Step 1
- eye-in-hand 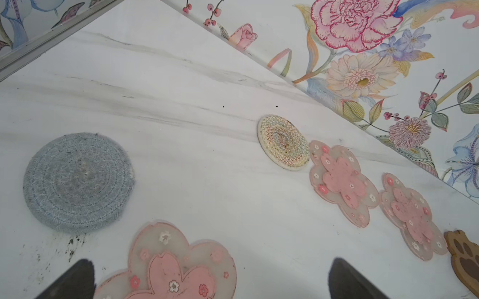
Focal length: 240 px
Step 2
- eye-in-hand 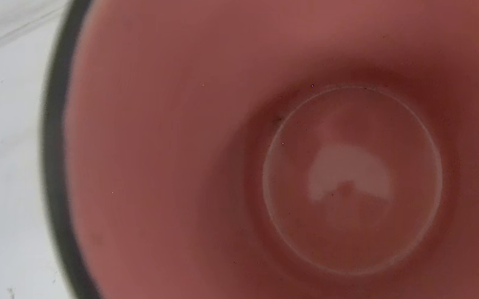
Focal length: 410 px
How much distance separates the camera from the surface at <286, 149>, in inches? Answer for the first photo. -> 16.9 in
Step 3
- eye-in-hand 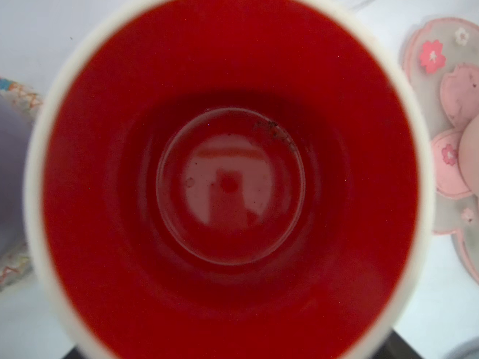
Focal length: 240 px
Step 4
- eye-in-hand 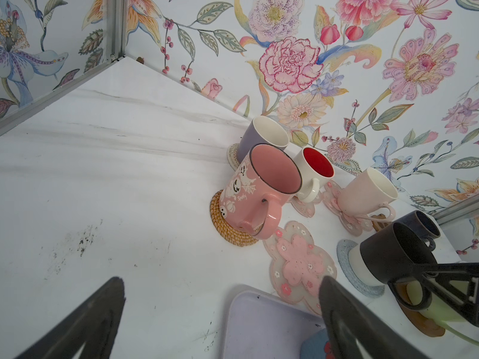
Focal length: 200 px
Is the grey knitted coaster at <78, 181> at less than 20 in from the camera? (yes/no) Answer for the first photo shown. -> Yes
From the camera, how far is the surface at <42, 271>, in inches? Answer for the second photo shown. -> 10.3 in
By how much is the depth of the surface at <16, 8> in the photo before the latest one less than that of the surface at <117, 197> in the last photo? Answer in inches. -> 6.1 in
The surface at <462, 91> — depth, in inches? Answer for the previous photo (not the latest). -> 5.5 in
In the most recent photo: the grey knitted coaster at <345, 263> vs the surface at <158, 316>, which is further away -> The grey knitted coaster at <345, 263>
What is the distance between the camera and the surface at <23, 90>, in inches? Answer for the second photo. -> 11.2 in
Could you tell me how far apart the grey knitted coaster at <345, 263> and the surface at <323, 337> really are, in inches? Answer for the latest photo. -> 7.8 in
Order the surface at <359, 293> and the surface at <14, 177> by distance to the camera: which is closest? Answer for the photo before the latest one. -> The surface at <359, 293>
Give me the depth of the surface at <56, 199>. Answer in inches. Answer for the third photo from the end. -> 2.5 in
